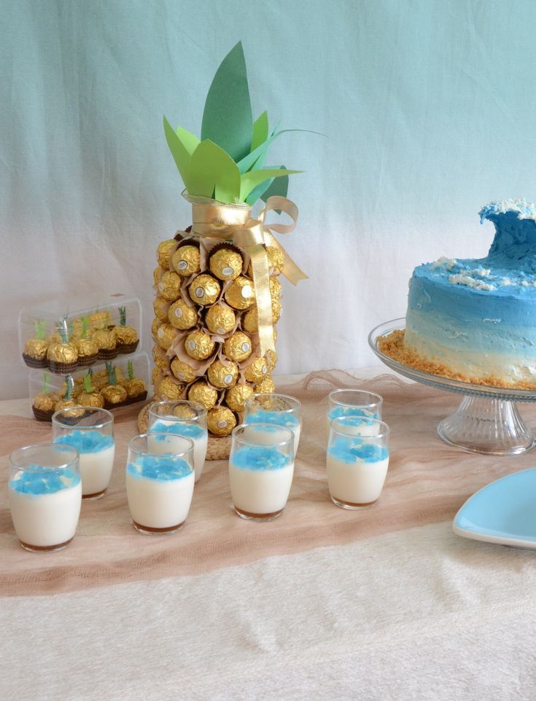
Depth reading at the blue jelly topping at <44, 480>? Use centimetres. 88.0
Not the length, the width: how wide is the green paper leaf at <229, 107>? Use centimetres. 4.2
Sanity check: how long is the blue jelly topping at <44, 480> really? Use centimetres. 5.6
